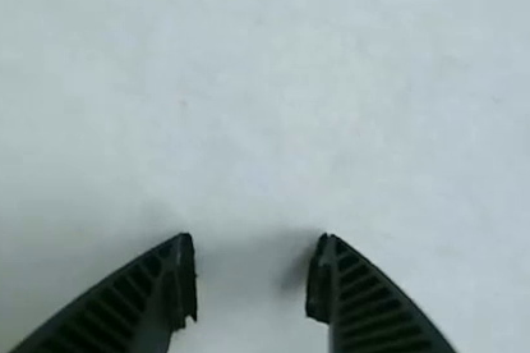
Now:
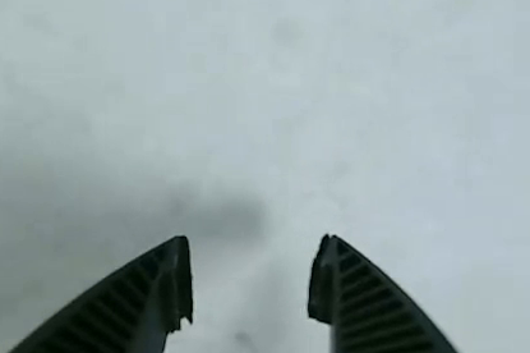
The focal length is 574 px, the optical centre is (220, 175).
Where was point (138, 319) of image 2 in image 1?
on the gripper
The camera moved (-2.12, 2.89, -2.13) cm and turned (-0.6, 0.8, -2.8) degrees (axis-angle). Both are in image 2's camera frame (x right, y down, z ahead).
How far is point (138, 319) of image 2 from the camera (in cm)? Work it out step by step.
Match in image 1: it moves with the camera, so can't triangulate
Depth by eye ≈ 10.3 cm
